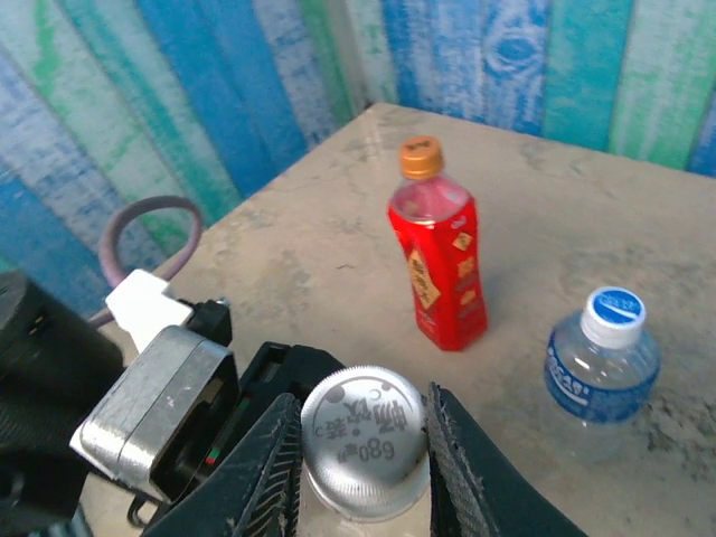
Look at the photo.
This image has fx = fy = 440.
Q: To set a cup at the far right of the pair in the image, next to which object should it go, the white cap at column 615, row 313 or the red bottle at column 431, row 212? Format: JSON
A: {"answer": "the white cap"}
Q: Which way could the red bottle at column 431, row 212 slide in the image and risk hitting the white cap at column 615, row 313, left or right? Format: JSON
A: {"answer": "right"}
Q: Measuring distance in pixels from the image's bottom edge, which of the white cap at column 615, row 313 or the red bottle at column 431, row 212 is closer? Format: JSON
A: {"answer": "the white cap"}
Q: A scan reads the image's pixels row by row starting from the bottom. Which does it reach first, the red bottle at column 431, row 212 or the white cap at column 615, row 313? Format: JSON
A: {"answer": "the white cap"}
